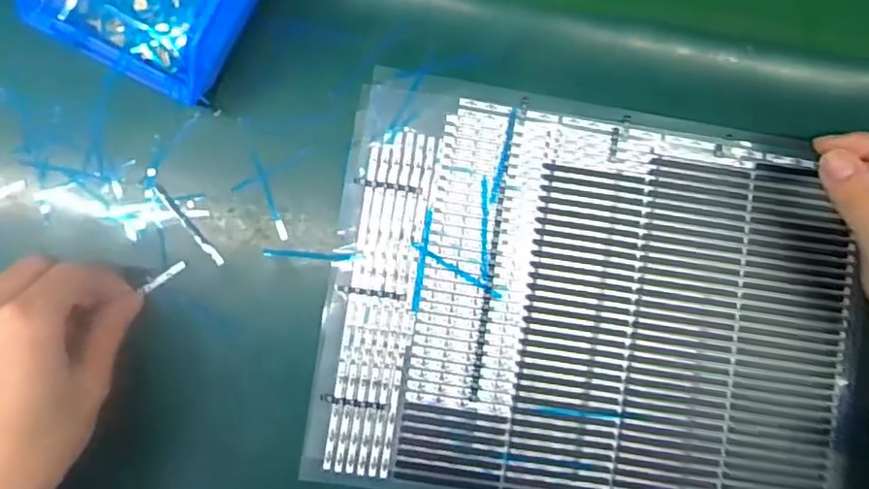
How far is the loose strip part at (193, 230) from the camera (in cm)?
37.7
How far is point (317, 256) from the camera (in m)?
0.377
